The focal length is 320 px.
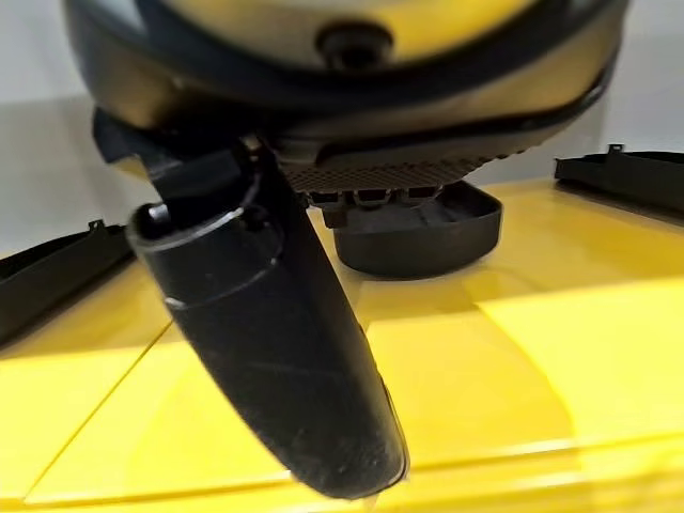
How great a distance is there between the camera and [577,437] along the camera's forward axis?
0.437ft

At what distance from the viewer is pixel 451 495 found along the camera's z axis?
4.78 inches

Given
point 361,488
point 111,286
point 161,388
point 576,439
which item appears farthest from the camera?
point 111,286

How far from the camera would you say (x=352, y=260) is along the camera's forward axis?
28.4 cm

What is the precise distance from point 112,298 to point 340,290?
13.64 inches

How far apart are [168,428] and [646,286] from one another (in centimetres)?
30.6

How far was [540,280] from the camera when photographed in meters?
0.24

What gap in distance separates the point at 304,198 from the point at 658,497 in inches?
6.61

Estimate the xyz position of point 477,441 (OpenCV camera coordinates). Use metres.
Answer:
(0.058, 0.075, 0.138)

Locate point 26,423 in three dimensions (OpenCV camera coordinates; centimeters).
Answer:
(-18.3, 9.1, 18.5)

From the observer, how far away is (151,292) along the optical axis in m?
0.33

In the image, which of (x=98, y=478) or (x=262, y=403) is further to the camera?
(x=98, y=478)

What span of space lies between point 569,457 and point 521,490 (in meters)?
0.03

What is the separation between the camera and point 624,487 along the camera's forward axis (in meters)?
0.12

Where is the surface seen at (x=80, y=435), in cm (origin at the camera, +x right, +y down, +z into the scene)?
(-14.0, 9.1, 17.2)

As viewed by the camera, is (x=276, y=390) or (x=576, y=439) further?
(x=576, y=439)

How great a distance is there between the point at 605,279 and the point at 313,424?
0.25 m

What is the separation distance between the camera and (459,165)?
0.227 ft

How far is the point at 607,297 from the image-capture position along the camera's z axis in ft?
0.69

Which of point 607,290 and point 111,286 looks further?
point 111,286

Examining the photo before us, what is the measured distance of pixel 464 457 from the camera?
0.435 feet

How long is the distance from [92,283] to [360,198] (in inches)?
13.99

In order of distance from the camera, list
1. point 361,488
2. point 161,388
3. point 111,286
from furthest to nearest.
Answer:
point 111,286 > point 161,388 > point 361,488
